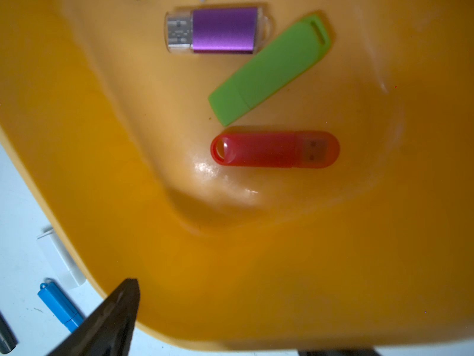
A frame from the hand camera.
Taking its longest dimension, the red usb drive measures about 7.4 cm.
